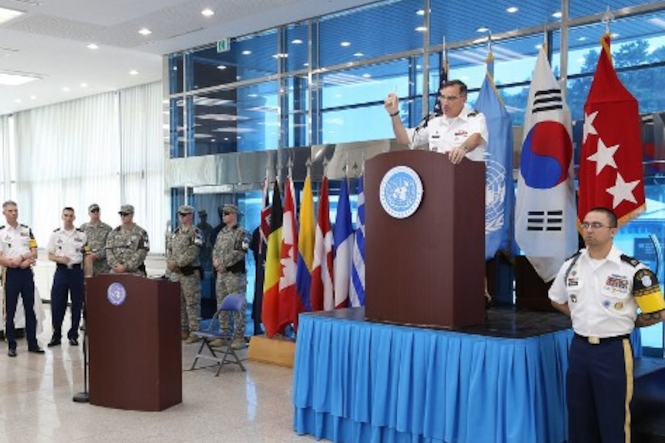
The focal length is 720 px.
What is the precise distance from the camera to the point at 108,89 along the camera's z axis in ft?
40.8

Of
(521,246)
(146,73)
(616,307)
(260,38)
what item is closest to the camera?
(616,307)

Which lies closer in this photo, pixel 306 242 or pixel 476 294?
pixel 476 294

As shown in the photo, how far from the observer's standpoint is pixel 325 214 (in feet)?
23.4

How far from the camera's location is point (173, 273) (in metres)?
8.50

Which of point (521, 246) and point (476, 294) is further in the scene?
point (521, 246)

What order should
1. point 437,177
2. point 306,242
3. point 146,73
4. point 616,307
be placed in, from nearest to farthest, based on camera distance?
point 616,307 < point 437,177 < point 306,242 < point 146,73

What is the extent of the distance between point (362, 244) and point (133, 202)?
6564 mm

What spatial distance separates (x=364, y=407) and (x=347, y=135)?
422 cm

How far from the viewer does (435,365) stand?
3.96m

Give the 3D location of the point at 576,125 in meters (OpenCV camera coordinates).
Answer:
(1.98, -0.78, 5.89)

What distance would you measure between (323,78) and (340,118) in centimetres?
54

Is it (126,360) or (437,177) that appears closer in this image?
(437,177)

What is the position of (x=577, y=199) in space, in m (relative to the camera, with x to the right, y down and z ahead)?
(1.82, -0.16, 5.39)

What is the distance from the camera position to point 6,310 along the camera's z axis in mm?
7889

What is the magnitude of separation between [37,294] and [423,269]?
20.4 feet

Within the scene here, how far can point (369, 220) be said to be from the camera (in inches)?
176

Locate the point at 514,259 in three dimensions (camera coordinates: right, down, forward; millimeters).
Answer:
(1387, 290, 5518)

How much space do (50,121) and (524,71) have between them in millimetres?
10491

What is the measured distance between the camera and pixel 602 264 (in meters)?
3.51

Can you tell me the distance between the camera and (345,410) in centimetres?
444

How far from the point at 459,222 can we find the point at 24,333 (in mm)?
7027

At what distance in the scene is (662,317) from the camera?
341cm
